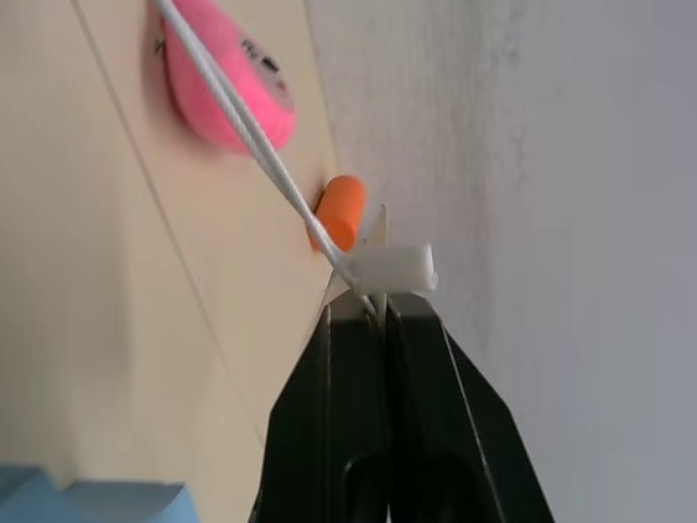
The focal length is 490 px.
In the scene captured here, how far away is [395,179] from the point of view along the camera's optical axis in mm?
652

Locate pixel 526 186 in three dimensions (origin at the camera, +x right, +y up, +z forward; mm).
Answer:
(219, 92, 612)

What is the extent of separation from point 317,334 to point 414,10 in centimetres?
54.0

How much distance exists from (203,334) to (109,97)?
0.13 meters

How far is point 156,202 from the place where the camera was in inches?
9.14

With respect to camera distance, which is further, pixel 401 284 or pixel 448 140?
pixel 448 140

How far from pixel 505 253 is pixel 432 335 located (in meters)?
0.63

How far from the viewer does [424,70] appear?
56.4 cm

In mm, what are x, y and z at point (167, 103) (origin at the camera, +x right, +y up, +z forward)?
(-92, 81, 246)

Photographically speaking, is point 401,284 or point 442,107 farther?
point 442,107

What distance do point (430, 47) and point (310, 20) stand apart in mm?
139

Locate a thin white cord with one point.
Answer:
(248,124)

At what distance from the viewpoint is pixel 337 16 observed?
1.805 ft

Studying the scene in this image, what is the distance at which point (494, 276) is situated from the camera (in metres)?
0.70

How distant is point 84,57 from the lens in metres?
0.19

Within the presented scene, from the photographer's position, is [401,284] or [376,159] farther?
[376,159]

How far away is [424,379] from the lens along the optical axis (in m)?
0.07

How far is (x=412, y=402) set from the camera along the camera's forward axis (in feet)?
0.21
